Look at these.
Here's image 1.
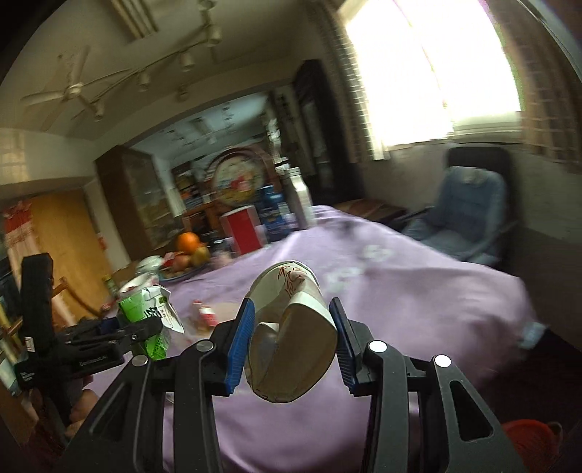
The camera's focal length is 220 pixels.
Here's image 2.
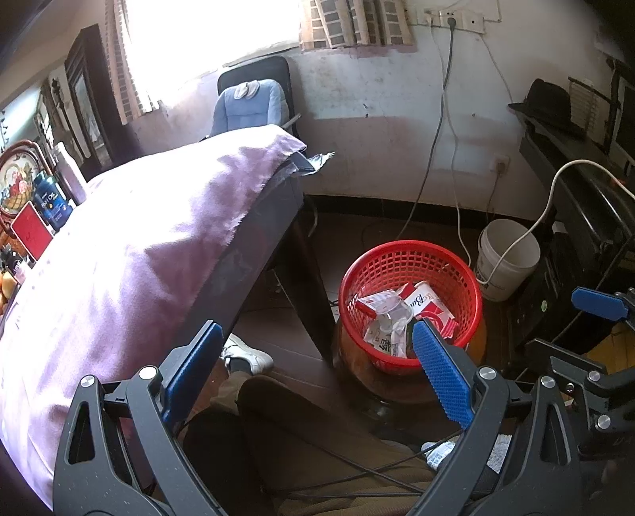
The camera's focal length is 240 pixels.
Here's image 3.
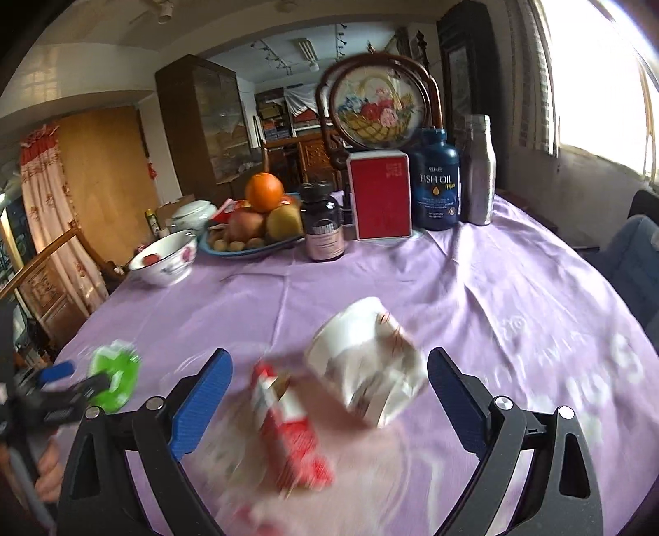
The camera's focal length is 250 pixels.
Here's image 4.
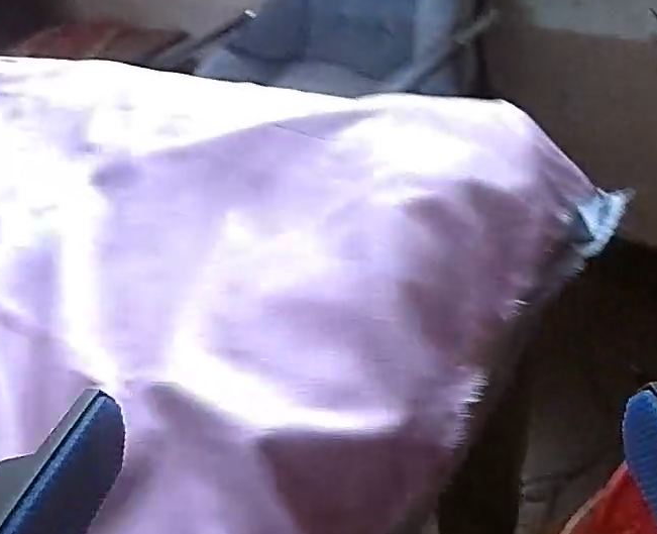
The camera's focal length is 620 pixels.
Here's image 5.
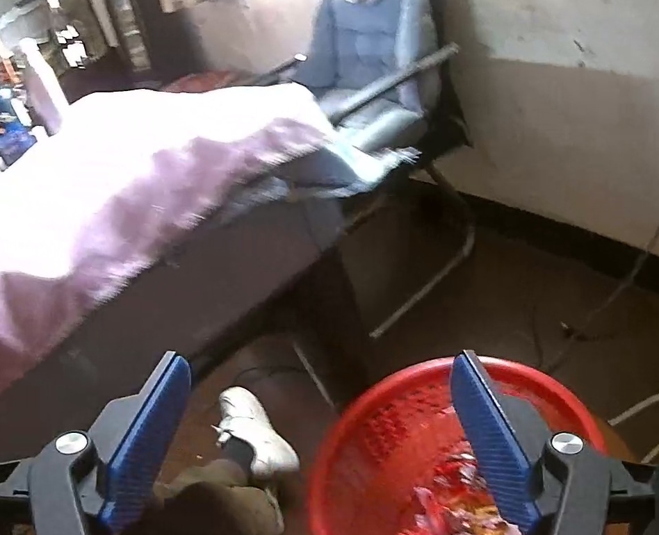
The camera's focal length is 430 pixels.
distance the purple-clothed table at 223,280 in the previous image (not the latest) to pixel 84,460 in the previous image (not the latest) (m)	0.183
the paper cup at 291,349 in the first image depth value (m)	0.092
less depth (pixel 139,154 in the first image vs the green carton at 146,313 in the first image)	green carton at 146,313 in the first image
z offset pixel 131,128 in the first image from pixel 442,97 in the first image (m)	1.149
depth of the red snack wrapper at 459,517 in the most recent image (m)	0.312
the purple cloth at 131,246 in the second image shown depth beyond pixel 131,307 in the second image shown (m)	0.026
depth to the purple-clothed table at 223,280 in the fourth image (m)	0.277
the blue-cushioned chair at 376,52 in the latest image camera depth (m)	0.937
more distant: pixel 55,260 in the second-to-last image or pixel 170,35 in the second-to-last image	pixel 170,35 in the second-to-last image
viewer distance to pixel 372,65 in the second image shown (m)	0.716
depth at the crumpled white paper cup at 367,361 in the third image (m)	0.186
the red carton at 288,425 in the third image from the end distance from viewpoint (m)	0.158
